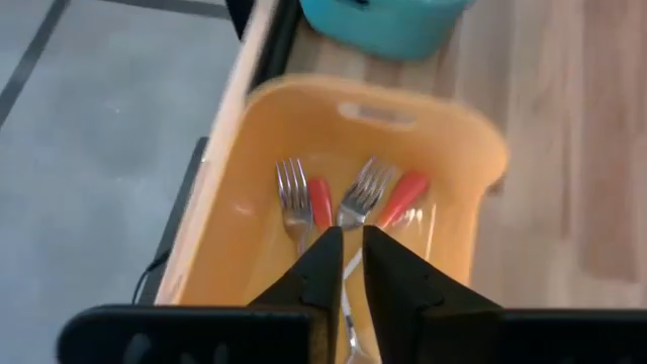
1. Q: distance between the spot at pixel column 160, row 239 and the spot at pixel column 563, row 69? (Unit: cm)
Roughly 118.5 cm.
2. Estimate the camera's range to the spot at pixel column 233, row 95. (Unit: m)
Roughly 0.245 m.
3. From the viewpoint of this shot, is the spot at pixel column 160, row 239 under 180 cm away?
Yep.
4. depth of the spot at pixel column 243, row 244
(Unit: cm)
Roughly 20.0 cm.
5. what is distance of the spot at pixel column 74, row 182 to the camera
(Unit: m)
Roughly 1.187 m.
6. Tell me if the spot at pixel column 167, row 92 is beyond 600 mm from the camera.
Yep.
